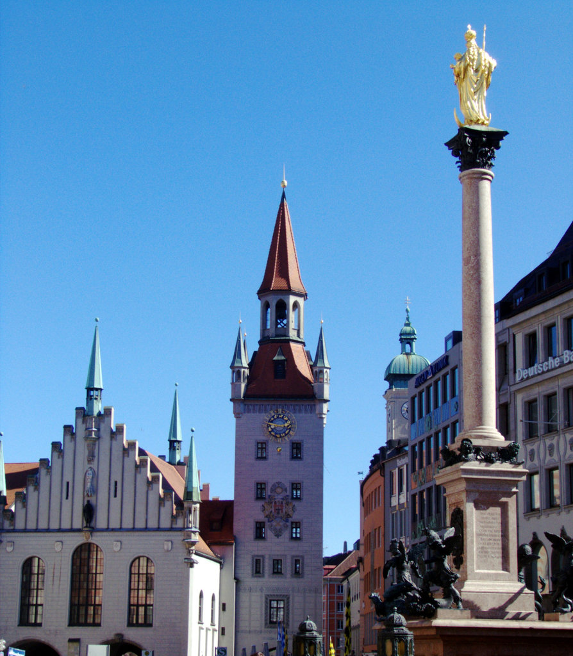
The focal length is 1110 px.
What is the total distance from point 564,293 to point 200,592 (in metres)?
37.7

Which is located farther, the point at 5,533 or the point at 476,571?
the point at 5,533

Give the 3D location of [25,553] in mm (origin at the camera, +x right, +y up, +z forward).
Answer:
(-16468, -14280, 70375)

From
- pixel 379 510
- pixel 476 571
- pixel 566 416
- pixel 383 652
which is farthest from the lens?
pixel 379 510

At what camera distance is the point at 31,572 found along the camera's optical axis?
230 feet

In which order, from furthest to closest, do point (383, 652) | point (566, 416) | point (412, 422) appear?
point (412, 422)
point (566, 416)
point (383, 652)

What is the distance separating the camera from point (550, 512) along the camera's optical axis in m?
40.5

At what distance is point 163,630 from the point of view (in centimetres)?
6712

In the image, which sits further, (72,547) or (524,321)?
(72,547)

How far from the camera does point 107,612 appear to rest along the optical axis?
224 ft

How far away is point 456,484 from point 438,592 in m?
5.48

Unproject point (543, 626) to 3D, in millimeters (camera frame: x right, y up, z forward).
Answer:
(4262, -4964, 18484)

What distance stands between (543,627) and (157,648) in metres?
51.9

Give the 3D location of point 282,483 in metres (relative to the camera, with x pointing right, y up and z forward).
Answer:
(-0.25, -10.86, 77.50)

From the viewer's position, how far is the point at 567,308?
41.2 meters

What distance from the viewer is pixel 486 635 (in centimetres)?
1831

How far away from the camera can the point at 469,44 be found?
22.6m

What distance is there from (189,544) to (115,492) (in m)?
6.01

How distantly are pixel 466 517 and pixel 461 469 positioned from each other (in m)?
0.84

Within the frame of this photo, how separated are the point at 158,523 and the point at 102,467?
5097 mm

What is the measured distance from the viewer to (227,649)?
75312 millimetres

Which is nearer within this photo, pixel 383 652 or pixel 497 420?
pixel 383 652

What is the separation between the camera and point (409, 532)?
6100 centimetres
